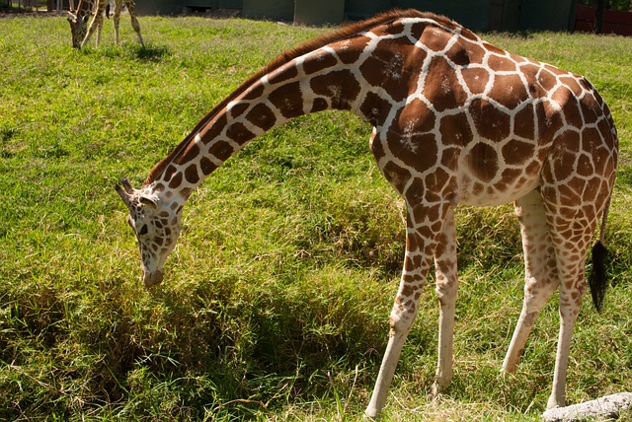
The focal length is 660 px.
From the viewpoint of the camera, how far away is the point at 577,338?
5406 millimetres

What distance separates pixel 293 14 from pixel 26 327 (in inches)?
644

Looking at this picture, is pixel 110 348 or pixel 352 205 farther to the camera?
pixel 352 205

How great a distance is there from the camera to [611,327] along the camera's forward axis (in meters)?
5.47

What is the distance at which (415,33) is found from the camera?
429cm

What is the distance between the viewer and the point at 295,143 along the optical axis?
25.9 feet

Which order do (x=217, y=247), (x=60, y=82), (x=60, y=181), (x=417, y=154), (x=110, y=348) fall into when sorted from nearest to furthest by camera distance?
(x=417, y=154) → (x=110, y=348) → (x=217, y=247) → (x=60, y=181) → (x=60, y=82)

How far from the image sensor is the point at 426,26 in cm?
432

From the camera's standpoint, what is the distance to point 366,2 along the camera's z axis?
1922 cm

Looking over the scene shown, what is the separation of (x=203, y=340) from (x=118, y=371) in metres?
0.65

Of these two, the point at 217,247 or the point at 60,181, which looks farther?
the point at 60,181

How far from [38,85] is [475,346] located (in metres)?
7.50

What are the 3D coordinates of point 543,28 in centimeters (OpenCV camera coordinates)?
(722, -581, 2095)

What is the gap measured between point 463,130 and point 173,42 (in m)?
10.1

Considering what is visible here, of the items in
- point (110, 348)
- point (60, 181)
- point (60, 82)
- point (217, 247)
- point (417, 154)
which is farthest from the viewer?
point (60, 82)

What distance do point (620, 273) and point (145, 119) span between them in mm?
5696

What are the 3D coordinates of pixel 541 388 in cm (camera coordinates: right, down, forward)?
(171, 135, 502)

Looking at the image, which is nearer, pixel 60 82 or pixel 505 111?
pixel 505 111

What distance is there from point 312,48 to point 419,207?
1254 mm

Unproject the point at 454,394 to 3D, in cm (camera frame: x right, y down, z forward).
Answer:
(100, 133, 477)

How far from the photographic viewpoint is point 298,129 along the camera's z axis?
26.8 feet

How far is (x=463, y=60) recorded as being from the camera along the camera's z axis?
4.24m

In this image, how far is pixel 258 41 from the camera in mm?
13031
